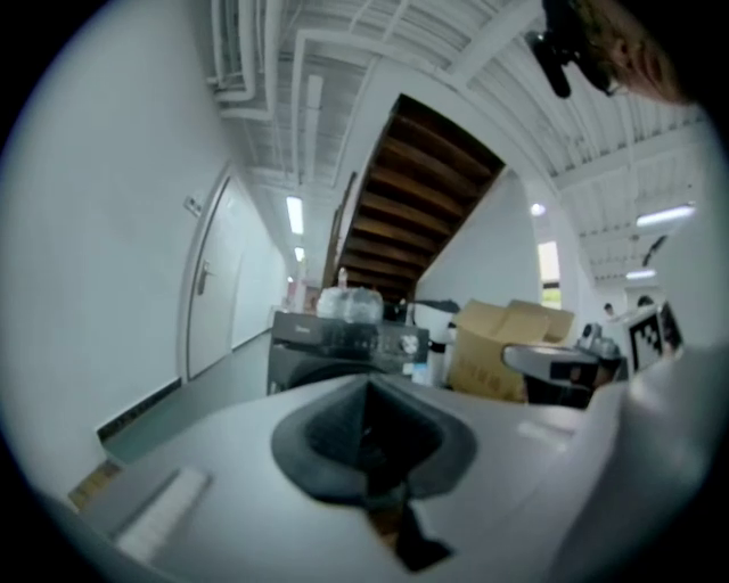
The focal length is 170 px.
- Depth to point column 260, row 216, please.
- 88.9 in
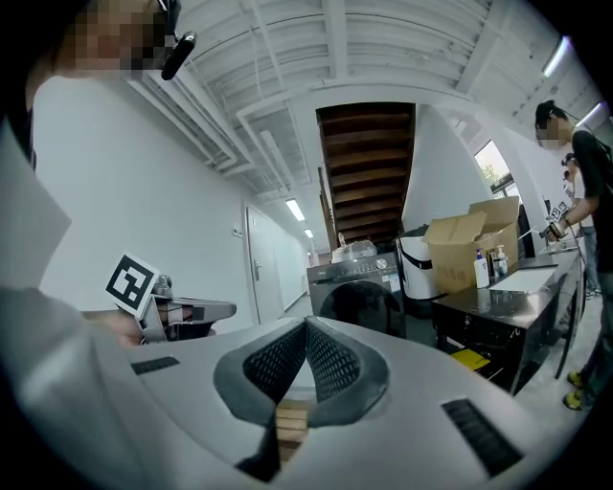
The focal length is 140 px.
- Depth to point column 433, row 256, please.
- 38.8 in
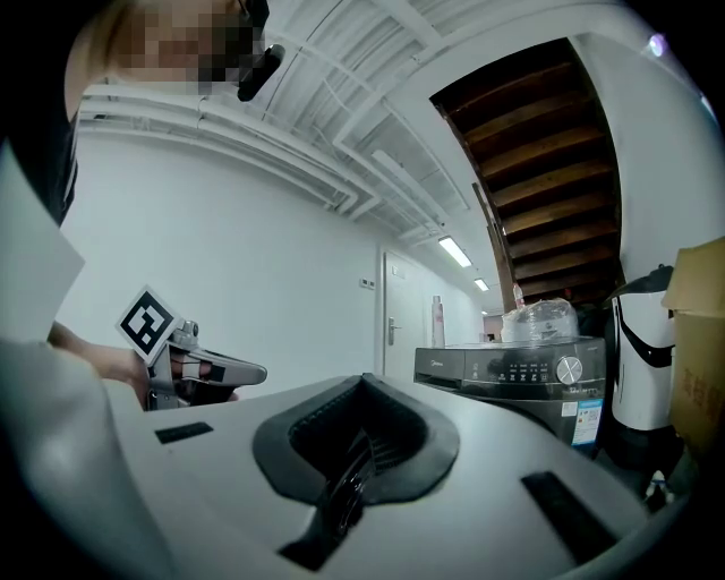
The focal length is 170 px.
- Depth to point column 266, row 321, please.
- 45.2 in
